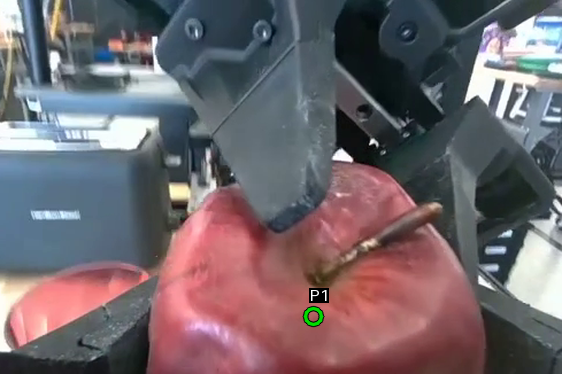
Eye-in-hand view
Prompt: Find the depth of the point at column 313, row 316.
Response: 0.061 metres.

